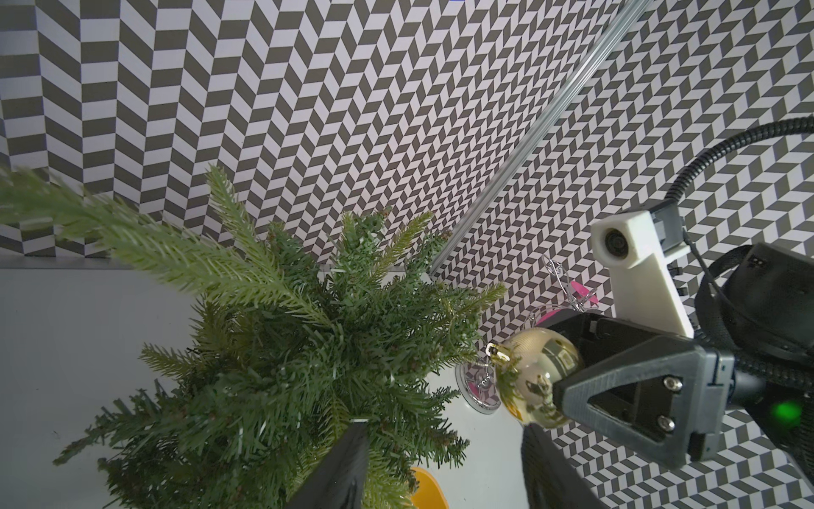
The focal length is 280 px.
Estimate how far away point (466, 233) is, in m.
0.88
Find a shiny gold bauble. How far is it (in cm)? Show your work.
Pixel: (535, 357)
Edges: (497, 390), (581, 367)
Size in pixels = √((581 - 497)² + (390 - 367)²) = 87 px
True size ≈ 5.1 cm
Depth = focal length × true size / size in pixels = 280 × 5.1 / 87 = 16.4 cm
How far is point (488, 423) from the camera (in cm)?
67.7
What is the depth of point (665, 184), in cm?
58.8
